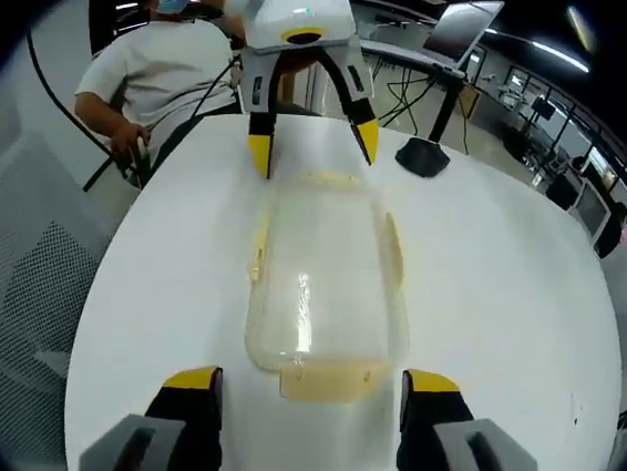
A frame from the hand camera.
dist the spot at x=117, y=237 to the yellow latch at x=331, y=381	9 inches
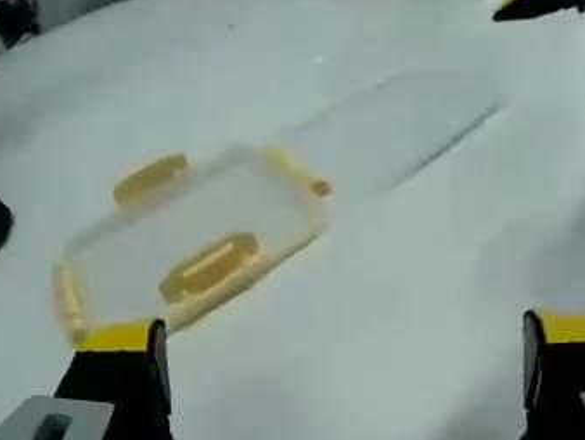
dist the white counter at x=353, y=167 to the spot at x=490, y=357	7 inches
